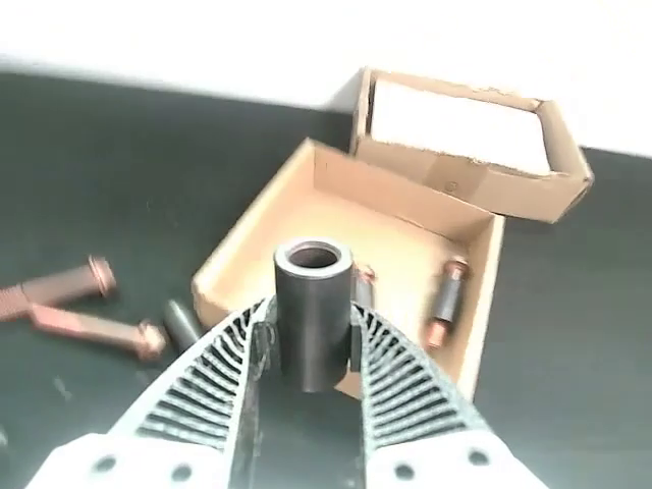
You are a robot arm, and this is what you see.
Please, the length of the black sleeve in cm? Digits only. 4.1
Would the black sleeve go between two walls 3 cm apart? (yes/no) yes
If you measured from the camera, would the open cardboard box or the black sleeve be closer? black sleeve
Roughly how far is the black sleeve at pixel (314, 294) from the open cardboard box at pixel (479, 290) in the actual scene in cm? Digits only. 20.6
